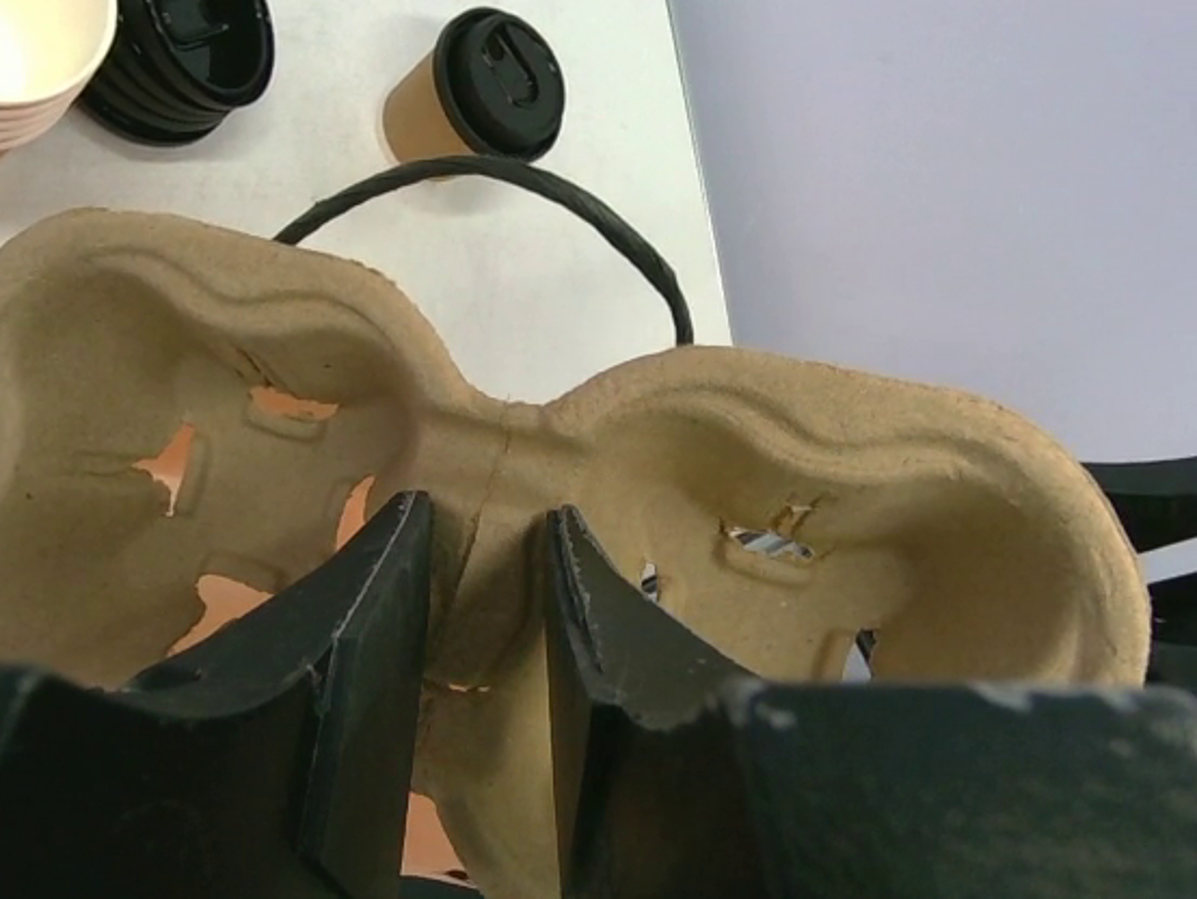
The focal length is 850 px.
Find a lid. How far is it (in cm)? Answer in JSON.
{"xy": [502, 89], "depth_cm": 46.7}
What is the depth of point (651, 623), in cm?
9.0
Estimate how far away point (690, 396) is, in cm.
14.2
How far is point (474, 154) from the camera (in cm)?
47.7
